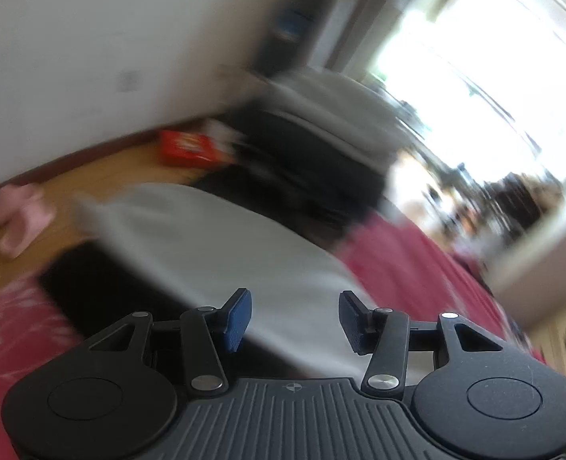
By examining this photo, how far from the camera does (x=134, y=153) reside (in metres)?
1.130

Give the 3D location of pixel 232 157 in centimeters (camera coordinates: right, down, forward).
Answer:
(-7.2, -10.4, 41.6)

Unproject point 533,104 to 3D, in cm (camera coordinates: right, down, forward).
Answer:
(229.2, -116.1, 183.7)

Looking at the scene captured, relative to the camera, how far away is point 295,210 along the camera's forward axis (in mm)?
411

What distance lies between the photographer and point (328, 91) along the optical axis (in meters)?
0.393

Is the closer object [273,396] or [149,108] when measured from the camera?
[273,396]

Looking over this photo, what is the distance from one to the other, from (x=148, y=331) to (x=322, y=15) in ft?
4.555

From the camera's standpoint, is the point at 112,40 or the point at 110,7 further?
the point at 112,40

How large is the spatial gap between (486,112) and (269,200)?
2.841m

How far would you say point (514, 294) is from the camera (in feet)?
4.449

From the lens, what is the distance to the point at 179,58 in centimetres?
99.6

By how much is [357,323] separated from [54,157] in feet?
3.785

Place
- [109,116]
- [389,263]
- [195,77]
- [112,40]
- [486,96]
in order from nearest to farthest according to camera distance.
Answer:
[389,263] < [112,40] < [109,116] < [195,77] < [486,96]

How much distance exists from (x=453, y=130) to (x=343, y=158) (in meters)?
2.742

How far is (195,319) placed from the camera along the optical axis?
3.64 inches

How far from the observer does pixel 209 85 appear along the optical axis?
4.141ft

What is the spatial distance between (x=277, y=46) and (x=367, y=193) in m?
1.177

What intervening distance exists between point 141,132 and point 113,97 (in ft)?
0.875

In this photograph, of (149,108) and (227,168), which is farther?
(149,108)

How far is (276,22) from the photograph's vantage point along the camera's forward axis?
114.3 centimetres

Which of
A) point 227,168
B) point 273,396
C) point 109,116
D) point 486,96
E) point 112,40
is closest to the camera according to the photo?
point 273,396

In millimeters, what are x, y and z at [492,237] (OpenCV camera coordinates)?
(1361, 55, 1601)

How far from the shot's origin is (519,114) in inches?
78.09
